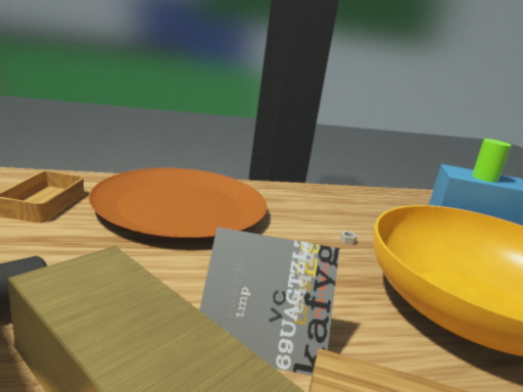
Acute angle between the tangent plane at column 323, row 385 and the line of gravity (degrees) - 90 deg
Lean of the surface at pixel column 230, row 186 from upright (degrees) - 68 deg
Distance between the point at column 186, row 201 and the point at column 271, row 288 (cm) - 19.4cm
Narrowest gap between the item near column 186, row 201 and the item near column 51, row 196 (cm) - 1.2cm
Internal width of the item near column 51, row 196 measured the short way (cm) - 3.9cm
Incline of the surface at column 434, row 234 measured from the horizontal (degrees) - 51 deg
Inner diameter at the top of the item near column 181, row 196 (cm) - 16.1cm
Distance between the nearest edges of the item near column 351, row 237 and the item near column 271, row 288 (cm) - 12.3cm
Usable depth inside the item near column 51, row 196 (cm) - 1.5cm
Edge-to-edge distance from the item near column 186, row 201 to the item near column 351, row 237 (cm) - 7.1cm
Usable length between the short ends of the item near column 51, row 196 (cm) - 6.8cm
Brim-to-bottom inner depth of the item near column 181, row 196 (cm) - 1.0cm
